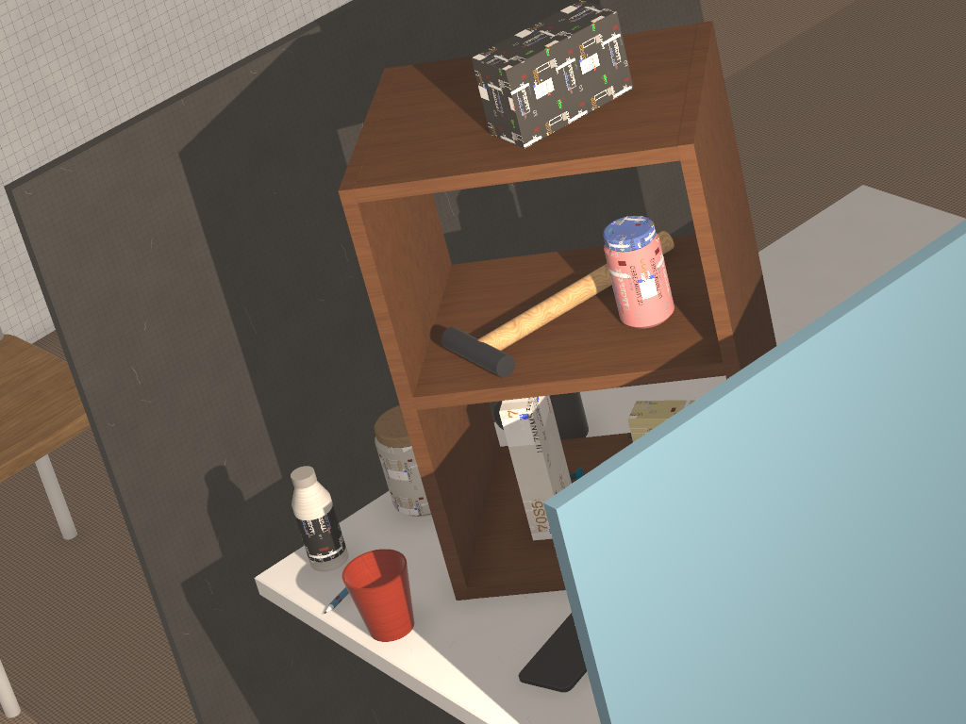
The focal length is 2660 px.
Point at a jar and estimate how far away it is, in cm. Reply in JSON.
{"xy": [638, 271], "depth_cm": 301.8}
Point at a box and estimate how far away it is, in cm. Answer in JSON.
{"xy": [553, 73], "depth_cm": 288.9}
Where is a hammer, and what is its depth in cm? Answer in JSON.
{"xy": [529, 320], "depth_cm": 309.7}
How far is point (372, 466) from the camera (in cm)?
381.1
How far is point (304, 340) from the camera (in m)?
3.668
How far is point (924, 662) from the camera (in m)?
3.023
